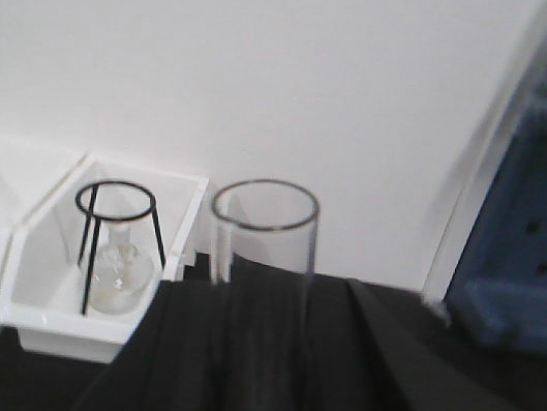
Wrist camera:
Estimate the distance from the camera to the point at (175, 86).
(A) 17.0 centimeters
(B) 31.9 centimeters
(C) 59.6 centimeters
(D) 9.1 centimeters
Answer:
(C) 59.6 centimeters
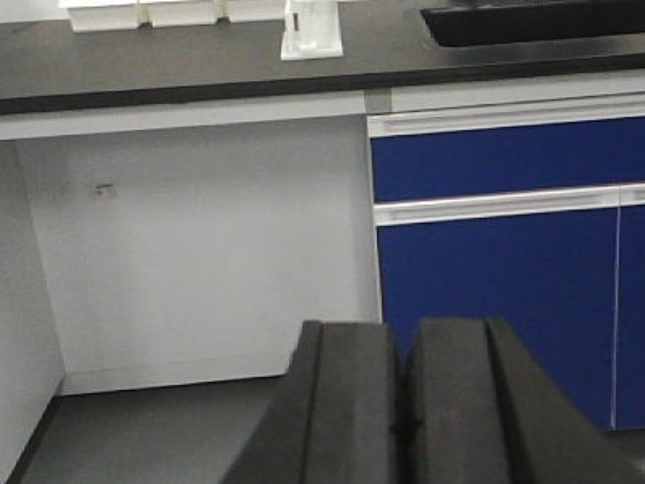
Estimate the distance from the camera to the point at (169, 306).
(A) 79.2 centimeters
(B) 117.4 centimeters
(C) 258.3 centimeters
(D) 174.2 centimeters
Answer:
(D) 174.2 centimeters
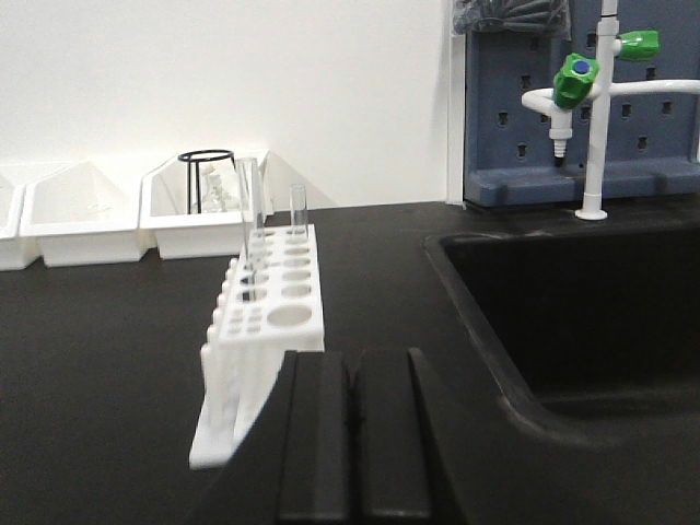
Estimate the distance from the camera to the point at (421, 232).
(A) 81.3 centimeters
(B) 55.7 centimeters
Answer:
(A) 81.3 centimeters
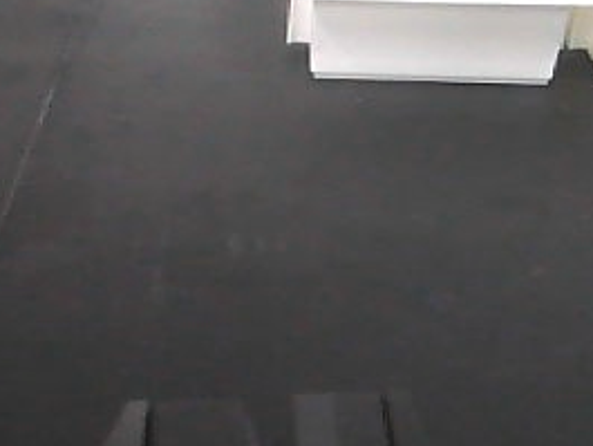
Estimate the distance from the camera to the point at (121, 90).
(A) 57.4 centimeters
(B) 93.5 centimeters
Answer:
(A) 57.4 centimeters
